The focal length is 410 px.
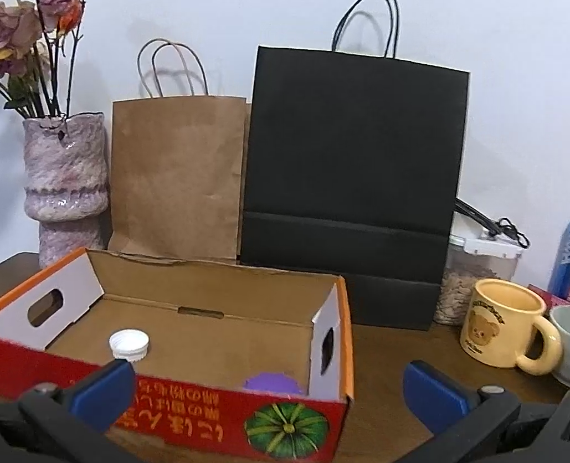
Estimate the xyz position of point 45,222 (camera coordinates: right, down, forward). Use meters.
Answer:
(-0.347, -0.019, 0.528)

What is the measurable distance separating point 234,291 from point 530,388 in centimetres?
36.9

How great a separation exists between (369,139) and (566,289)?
415 mm

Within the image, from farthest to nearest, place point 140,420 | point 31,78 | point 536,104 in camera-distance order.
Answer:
point 536,104, point 31,78, point 140,420

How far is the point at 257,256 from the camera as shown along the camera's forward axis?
0.505 meters

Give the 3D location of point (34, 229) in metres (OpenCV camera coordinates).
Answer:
(-0.459, -0.013, 0.659)

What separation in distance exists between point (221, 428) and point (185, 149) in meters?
0.374

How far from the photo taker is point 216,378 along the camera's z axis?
1.233 ft

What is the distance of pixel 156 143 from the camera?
53.9cm

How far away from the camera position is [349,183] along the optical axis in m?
0.474

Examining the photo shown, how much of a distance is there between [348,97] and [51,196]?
0.409 metres

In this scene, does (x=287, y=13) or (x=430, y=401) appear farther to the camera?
(x=287, y=13)

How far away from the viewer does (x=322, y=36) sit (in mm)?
534

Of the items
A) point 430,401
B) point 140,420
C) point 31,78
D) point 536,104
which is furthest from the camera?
point 536,104

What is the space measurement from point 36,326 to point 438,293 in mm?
475

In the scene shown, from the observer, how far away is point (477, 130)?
546 mm

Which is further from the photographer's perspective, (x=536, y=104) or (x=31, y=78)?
(x=536, y=104)

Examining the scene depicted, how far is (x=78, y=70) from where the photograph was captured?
57.5cm

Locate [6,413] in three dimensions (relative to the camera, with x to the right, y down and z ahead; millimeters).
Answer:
(-62, 39, 70)

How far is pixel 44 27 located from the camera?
0.395 metres

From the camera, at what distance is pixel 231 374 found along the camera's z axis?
1.265 ft

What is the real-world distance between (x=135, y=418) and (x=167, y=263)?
9.20 inches

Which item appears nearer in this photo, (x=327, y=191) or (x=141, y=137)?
(x=327, y=191)
